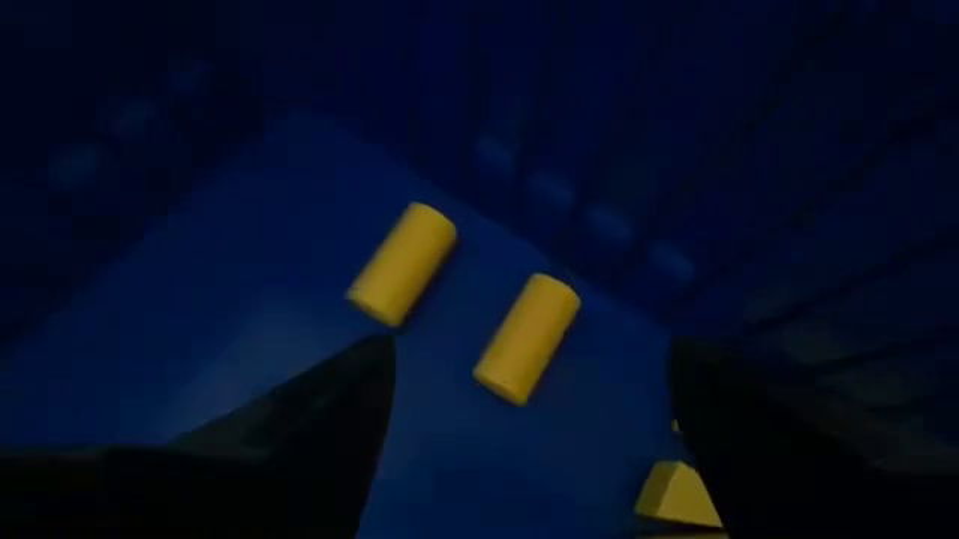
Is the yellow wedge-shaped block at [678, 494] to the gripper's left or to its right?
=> Right
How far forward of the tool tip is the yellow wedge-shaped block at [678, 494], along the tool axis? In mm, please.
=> ~65 mm
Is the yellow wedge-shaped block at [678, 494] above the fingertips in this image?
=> No
